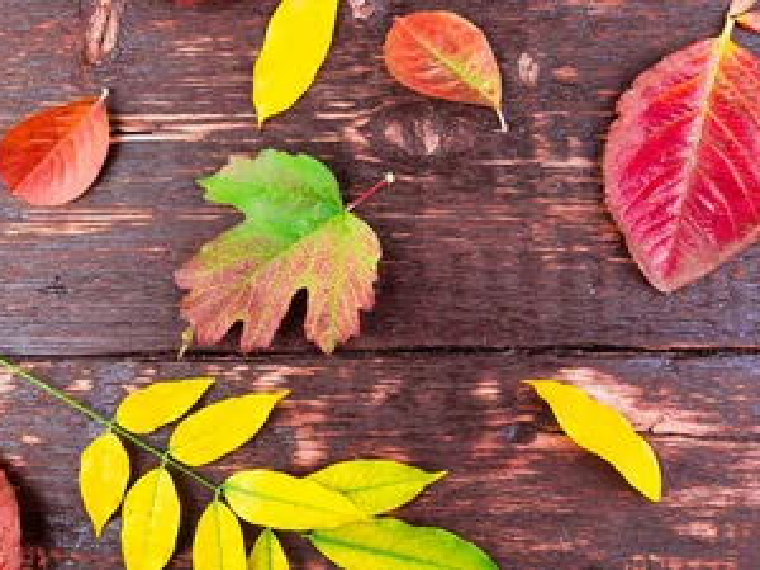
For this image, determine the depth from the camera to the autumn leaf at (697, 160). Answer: 40.8 centimetres
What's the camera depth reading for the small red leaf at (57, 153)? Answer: 42.1 centimetres
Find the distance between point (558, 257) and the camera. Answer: 42.3 centimetres
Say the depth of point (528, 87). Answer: 42.4 centimetres
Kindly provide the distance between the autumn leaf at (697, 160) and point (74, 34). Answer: 18.0 centimetres
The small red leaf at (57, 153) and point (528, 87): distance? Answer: 13.5 centimetres
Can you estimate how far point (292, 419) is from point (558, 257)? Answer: 8.9 centimetres
